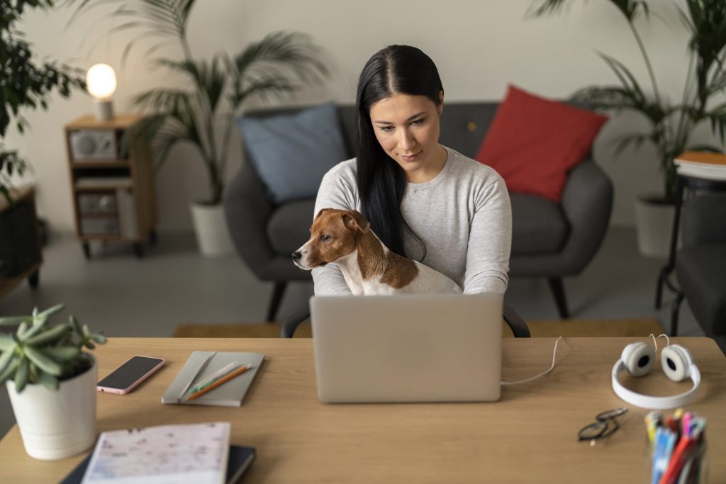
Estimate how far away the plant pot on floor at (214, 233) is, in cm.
405.1
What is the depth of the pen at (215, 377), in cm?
143.6
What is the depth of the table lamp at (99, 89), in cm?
391.0
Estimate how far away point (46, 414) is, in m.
1.190
